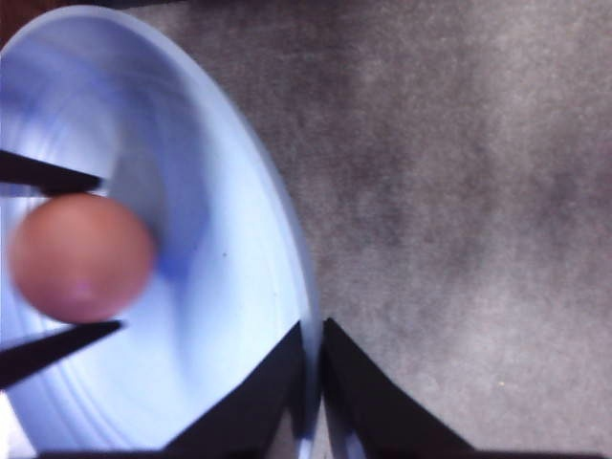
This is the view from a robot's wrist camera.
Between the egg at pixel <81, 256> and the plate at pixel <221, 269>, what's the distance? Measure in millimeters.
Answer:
46 millimeters
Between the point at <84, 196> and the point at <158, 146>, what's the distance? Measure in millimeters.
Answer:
33 millimeters
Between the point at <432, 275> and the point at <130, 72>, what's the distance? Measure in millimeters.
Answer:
133 millimeters
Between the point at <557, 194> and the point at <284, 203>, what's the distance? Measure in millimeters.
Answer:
93 millimeters
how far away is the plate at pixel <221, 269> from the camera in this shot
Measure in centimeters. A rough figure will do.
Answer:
15 centimeters
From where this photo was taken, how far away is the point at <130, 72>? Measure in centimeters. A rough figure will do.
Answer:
15 centimeters
